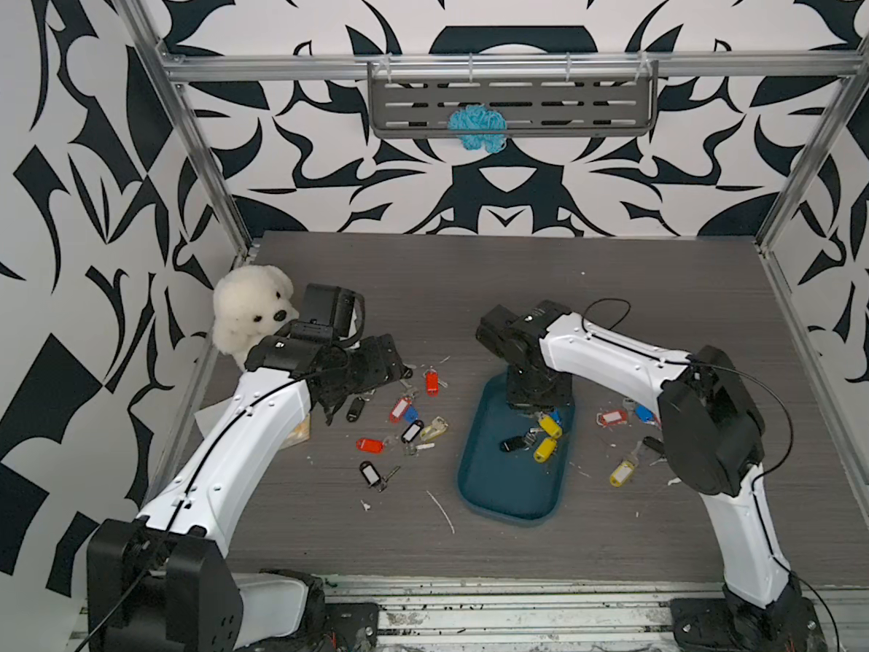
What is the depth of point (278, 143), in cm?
106.6
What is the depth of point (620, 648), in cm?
74.7
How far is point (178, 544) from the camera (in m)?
0.412
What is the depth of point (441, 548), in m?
0.825
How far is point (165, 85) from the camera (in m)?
0.948
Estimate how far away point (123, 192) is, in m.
0.864
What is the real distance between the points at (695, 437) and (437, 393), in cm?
53.6
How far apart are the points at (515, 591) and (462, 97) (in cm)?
79.2
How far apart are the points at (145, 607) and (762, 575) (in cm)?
61.5
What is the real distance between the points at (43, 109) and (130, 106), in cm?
19.4
